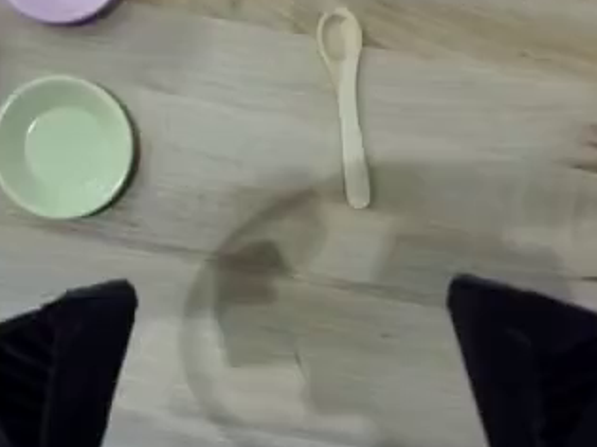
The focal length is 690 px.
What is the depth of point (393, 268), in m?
0.392
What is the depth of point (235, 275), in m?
0.394
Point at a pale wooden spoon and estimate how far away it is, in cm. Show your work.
Location: (347, 103)
Edge pixels: (338, 6), (348, 201)
Span in pixels = sqrt((348 - 338)^2 + (201 - 6)^2) = 195 px
Real span: about 10.8 cm
Depth = focal length * real span / span in pixels = 690 * 10.8 / 195 = 38.2 cm
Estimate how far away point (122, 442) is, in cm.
40.1
